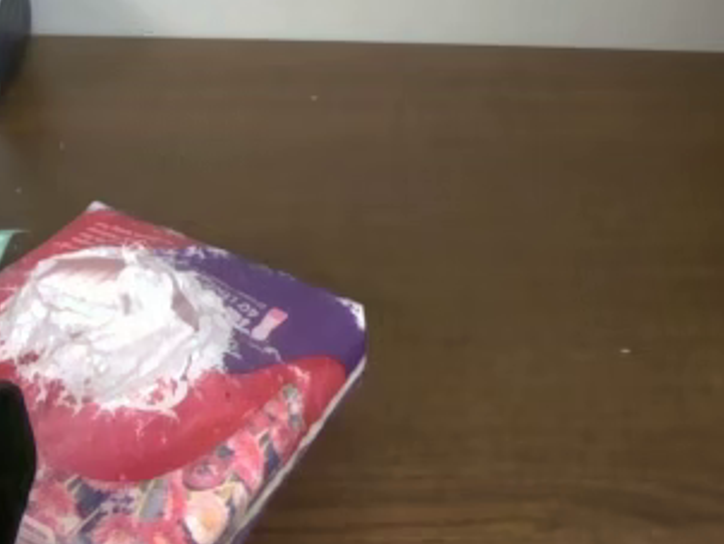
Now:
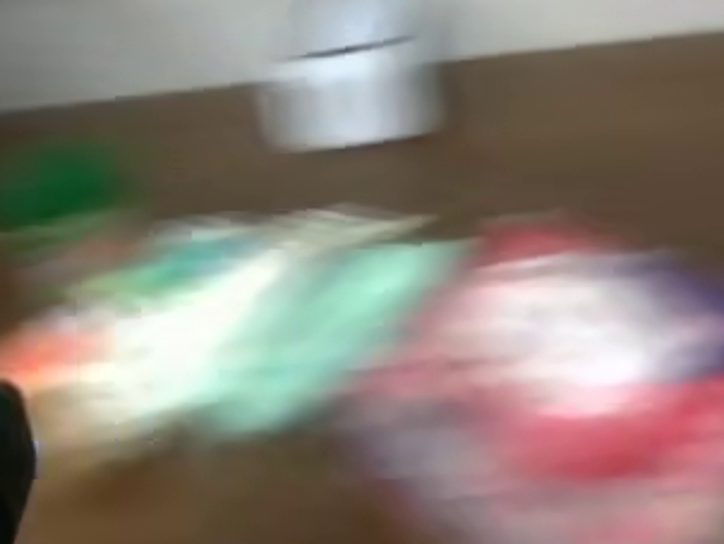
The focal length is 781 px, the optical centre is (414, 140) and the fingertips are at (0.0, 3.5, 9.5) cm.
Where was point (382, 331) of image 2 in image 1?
out of view
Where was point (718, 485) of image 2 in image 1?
[259, 472]
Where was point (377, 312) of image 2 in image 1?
out of view
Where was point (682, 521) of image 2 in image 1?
[211, 512]
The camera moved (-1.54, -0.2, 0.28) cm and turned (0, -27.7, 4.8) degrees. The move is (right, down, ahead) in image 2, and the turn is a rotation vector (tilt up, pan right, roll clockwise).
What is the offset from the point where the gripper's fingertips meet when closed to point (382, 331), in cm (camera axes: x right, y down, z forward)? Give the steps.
Same point in image 1: out of view, so can't triangulate
Depth by eye ≈ 34.0 cm
Right of the camera = (x - centre x) · depth / focal length = (382 - 414) · 34.0 / 781 = -1.4 cm
Down from the camera = (y - centre y) · depth / focal length = (331 - 140) · 34.0 / 781 = 8.3 cm
Offset = (right, down, depth) - fingertips = (-1.4, 8.3, 34.0) - (0.0, 3.5, 9.5) = (-1.4, 4.8, 24.5) cm
Would closing now pinch that exact spot? no
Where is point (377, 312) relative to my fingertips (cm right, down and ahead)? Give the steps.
Same point in image 1: out of view, so can't triangulate
Depth by eye ≈ 34.5 cm
Right of the camera = (x - centre x) · depth / focal length = (377 - 414) · 34.5 / 781 = -1.6 cm
Down from the camera = (y - centre y) · depth / focal length = (312 - 140) · 34.5 / 781 = 7.6 cm
Offset = (right, down, depth) - fingertips = (-1.6, 7.6, 34.5) - (0.0, 3.5, 9.5) = (-1.6, 4.1, 25.0) cm
Would closing now pinch that exact spot? no
